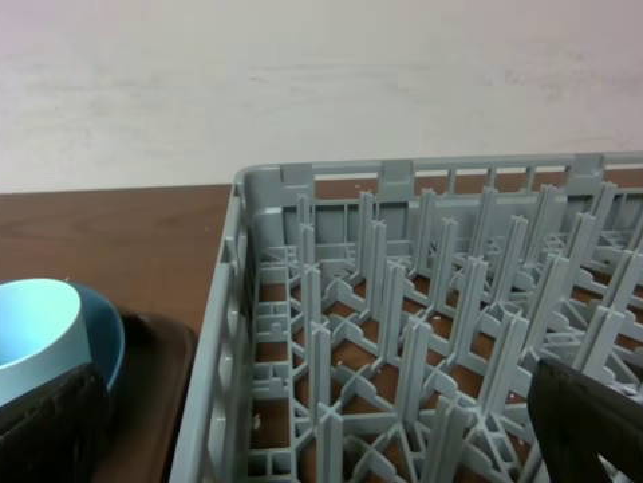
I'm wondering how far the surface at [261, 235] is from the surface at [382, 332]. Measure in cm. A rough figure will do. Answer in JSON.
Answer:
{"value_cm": 16}
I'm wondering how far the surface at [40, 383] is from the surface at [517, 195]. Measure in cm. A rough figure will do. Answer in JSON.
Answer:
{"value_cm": 42}
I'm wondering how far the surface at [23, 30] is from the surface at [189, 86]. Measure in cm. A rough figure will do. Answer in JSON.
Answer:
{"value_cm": 20}
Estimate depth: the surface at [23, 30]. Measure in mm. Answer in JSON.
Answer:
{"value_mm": 494}
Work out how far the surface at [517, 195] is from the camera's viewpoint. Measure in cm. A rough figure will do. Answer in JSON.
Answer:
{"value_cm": 43}
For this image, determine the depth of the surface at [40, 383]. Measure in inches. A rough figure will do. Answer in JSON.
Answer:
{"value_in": 9}
